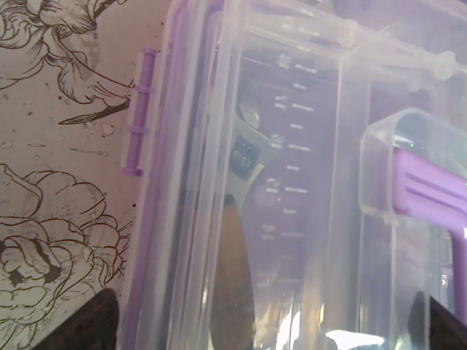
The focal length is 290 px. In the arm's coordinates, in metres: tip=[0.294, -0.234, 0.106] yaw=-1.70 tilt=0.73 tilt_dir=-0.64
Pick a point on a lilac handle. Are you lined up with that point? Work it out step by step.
Lilac handle: pixel (436, 196)
Where the gripper would land if lowered vertically: (203, 252)
Error right in the picture ≈ 0.058 m
Error up in the picture ≈ 0.034 m
Picture right, in the arm's axes = (cos(yaw), sin(yaw)) = (cos(-1.70), sin(-1.70)) = (-0.129, -0.992)
Picture up, in the arm's axes = (-sin(yaw), cos(yaw)) = (0.992, -0.129)
Move = error right × picture right + error up × picture up = 0.058 × (-0.129, -0.992) + 0.034 × (0.992, -0.129) = (0.026, -0.062) m
Goal = tip + move = (0.294, -0.234) + (0.026, -0.062) = (0.320, -0.296) m
Length of the move = √(0.026² + (-0.062)²) = 0.067 m
Lined up (within 0.02 m)? 0.067 ≥ 0.02, so no
